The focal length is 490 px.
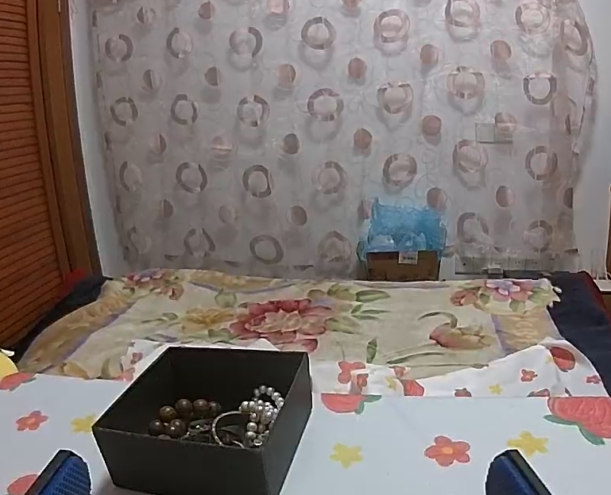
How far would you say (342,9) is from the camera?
198.7 cm

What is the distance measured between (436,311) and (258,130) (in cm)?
127.9

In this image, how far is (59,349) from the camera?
3.450 ft

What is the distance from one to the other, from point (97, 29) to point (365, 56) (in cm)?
133.0

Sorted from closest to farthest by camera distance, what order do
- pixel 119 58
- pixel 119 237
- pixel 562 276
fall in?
pixel 562 276, pixel 119 58, pixel 119 237

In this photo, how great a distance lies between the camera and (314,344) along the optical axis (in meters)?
1.157

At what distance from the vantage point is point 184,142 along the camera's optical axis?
7.371ft

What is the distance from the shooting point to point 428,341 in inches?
44.52

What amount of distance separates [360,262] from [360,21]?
3.611 feet

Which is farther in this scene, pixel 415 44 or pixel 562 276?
pixel 415 44

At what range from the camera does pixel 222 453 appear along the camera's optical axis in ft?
0.911

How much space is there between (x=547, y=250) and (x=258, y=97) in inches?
57.70

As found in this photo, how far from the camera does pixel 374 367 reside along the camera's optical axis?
3.035 ft

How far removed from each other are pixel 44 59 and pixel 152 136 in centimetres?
99.2

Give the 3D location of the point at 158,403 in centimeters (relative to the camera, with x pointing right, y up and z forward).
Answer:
(-12.6, -13.2, 39.1)

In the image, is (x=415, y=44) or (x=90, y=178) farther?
(x=90, y=178)

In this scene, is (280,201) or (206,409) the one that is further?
(280,201)

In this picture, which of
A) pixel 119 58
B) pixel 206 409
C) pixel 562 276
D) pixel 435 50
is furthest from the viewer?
pixel 119 58

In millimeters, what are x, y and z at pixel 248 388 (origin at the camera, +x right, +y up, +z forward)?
(-49, -120, 405)

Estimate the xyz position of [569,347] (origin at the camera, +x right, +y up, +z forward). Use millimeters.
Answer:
(566, -196, 922)

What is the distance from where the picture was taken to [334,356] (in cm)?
109.4

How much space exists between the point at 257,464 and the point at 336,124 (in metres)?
1.985

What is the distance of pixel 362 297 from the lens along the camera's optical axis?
4.579ft
